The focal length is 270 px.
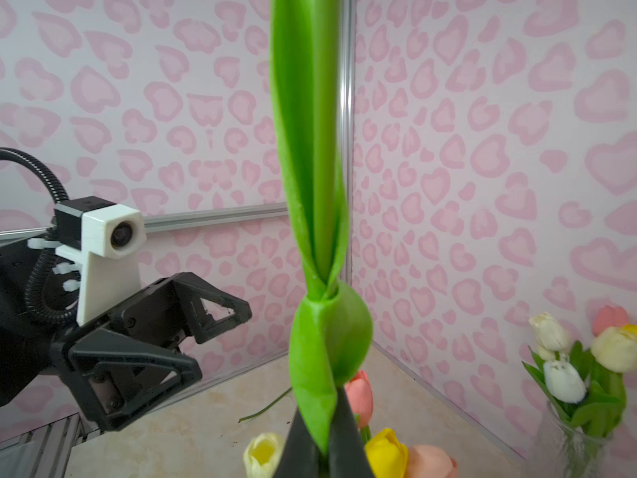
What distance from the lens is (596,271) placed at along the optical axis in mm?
390

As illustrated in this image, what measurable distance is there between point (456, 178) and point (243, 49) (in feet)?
1.822

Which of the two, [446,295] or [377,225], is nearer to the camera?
[446,295]

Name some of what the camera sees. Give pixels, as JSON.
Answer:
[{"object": "clear glass vase", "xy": [569, 447]}]

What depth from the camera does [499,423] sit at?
537mm

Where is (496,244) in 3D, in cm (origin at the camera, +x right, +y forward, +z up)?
(33.8, 50.2, -1.0)

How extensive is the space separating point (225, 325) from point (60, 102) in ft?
1.812

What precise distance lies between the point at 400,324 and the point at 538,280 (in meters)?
0.357

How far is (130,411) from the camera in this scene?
0.179 meters

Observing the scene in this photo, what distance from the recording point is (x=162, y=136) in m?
0.586

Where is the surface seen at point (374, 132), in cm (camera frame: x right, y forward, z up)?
(15.4, 72.8, 27.0)

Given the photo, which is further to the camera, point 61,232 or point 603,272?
point 603,272

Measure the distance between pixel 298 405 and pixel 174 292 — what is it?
22.5 centimetres

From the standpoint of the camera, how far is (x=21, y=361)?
0.766 feet

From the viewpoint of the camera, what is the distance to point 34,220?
506 mm

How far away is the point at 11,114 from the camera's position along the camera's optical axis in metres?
0.466

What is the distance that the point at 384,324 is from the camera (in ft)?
2.603

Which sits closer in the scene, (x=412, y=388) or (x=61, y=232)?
(x=61, y=232)
